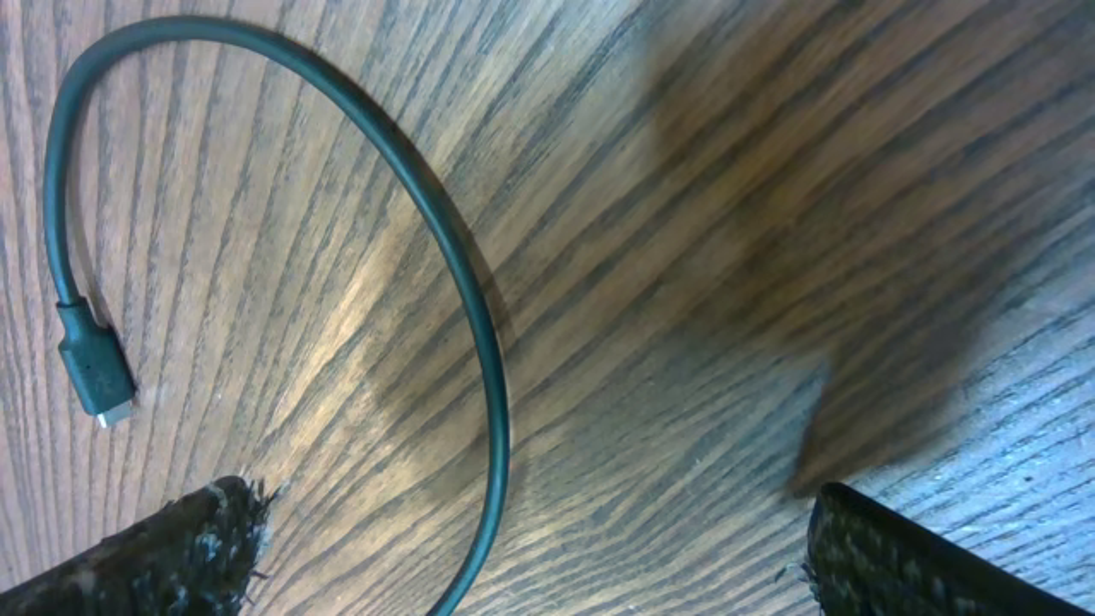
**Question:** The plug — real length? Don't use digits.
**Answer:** three centimetres

